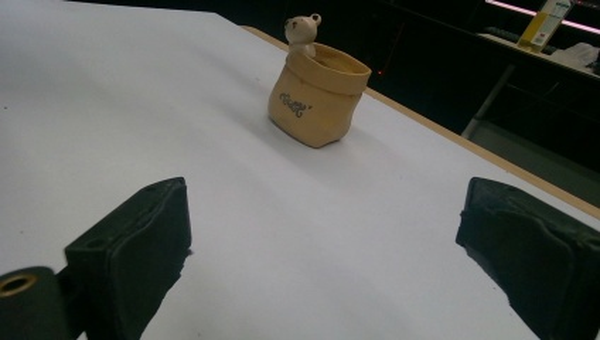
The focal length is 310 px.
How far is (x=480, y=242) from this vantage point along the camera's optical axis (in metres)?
0.082

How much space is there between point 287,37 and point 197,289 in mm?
215

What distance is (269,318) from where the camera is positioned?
151 mm

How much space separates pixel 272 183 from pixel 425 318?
0.134 meters

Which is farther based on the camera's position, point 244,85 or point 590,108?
point 590,108

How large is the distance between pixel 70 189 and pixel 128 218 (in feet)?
0.500

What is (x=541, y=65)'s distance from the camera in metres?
0.883

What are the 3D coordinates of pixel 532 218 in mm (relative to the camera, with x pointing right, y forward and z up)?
(52, 68, -11)

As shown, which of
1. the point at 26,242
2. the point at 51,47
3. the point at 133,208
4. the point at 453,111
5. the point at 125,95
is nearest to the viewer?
the point at 133,208

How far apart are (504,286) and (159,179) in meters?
0.200

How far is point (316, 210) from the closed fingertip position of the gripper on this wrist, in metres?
0.115

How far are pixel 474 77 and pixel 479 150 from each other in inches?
49.10

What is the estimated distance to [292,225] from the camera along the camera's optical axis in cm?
20.6

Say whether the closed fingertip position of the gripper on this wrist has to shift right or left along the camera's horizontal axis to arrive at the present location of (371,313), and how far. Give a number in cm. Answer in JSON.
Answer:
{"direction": "right", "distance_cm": 3.1}

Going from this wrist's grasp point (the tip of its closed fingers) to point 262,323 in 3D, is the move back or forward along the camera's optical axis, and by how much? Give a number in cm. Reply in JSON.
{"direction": "forward", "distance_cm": 3.6}

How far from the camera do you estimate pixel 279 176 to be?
0.807 feet

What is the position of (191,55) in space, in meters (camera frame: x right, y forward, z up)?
(-0.144, 0.411, 0.153)

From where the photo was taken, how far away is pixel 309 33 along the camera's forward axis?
10.36 inches

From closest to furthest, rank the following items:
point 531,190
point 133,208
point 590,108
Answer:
point 133,208
point 531,190
point 590,108

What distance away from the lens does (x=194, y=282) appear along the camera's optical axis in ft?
0.513

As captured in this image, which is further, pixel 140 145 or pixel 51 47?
pixel 51 47

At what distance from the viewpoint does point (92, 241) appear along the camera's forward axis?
0.059 m

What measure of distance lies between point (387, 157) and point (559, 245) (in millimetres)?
263

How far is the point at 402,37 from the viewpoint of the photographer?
1.748 meters

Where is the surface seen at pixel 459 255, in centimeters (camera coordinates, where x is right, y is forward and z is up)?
(11.7, 22.4, -6.3)

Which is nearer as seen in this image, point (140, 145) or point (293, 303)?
point (293, 303)

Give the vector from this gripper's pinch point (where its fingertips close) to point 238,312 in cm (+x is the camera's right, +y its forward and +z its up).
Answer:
(-3.9, 3.8, -6.3)
